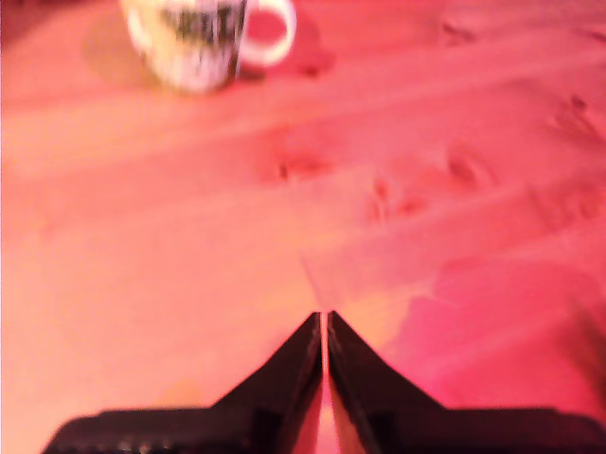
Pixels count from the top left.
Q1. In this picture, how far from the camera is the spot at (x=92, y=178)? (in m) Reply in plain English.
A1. 0.259 metres.

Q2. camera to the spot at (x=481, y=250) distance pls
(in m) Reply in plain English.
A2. Depth: 0.291 metres.

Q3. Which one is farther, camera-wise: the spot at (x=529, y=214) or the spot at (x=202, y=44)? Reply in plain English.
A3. the spot at (x=529, y=214)

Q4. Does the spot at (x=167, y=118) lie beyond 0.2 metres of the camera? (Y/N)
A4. Y

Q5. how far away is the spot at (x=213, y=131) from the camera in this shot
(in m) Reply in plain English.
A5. Roughly 0.289 metres.

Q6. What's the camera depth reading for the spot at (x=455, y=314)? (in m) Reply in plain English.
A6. Its depth is about 0.267 metres.

